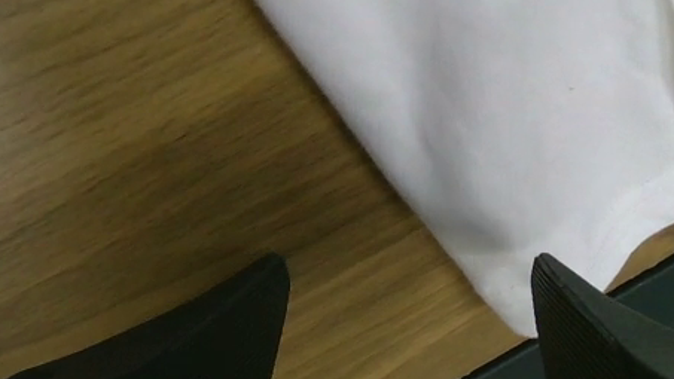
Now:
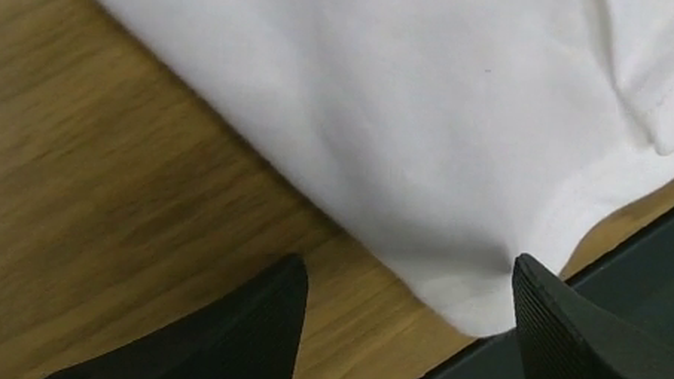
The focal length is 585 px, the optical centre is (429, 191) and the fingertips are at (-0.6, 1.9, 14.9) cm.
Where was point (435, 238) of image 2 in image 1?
[505, 241]
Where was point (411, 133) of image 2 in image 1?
[500, 140]
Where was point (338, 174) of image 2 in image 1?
[431, 174]
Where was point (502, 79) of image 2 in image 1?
[582, 97]
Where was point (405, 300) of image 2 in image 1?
[465, 298]
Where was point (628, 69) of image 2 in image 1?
out of view
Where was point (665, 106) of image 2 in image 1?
out of view
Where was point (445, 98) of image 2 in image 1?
[532, 111]
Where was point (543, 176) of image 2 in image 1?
[607, 189]
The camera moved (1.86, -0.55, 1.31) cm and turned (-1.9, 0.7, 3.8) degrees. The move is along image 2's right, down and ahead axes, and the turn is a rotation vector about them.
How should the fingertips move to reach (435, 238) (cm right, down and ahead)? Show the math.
In image 1: (505, 241)
Lens distortion: small
Corrected for the turn = (505, 241) rotated by (1.9, -0.7, -3.8) degrees = (500, 217)
Shift in x = 500 − 435 = 65 px
Pixels from centre = 500 − 429 = 71 px
Depth = (focal length × move right − pixels from centre × move ahead) / shift = (585 × 1.86 − 71 × 1.31) / 65 = (1088.1 − 93.01) / 65 = 995.09 / 65 = 15.3 cm
Right of the camera = (x − centre x) × depth / focal length = (435 − 429) × 15.3 / 585 = 0.2 cm
Down from the camera = (y − centre y) × depth / focal length = (238 − 191) × 15.3 / 585 = 1.2 cm
From the fingertips = (right, down, depth) − fingertips = (0.2, 1.2, 15.3) − (-0.6, 1.9, 14.9) = (0.8, -0.7, 0.4) cm
Is that point where the fingertips would close? maybe
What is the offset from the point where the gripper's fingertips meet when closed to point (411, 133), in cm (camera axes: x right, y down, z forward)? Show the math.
In image 1: (500, 140)
Lens distortion: small
Corrected for the turn = (500, 140) rotated by (1.9, -0.7, -3.8) degrees = (489, 116)
Shift in x = 489 − 411 = 78 px
Pixels from centre = 489 − 429 = 60 px
Depth = (focal length × move right − pixels from centre × move ahead) / shift = (585 × 1.86 − 60 × 1.31) / 78 = (1088.1 − 78.6) / 78 = 1009.5 / 78 = 12.9 cm
Right of the camera = (x − centre x) × depth / focal length = (411 − 429) × 12.9 / 585 = -0.4 cm
Down from the camera = (y − centre y) × depth / focal length = (133 − 191) × 12.9 / 585 = -1.3 cm
From the fingertips = (right, down, depth) − fingertips = (-0.4, -1.3, 12.9) − (-0.6, 1.9, 14.9) = (0.2, -3.2, -2.0) cm
Is that point where the fingertips would close? no
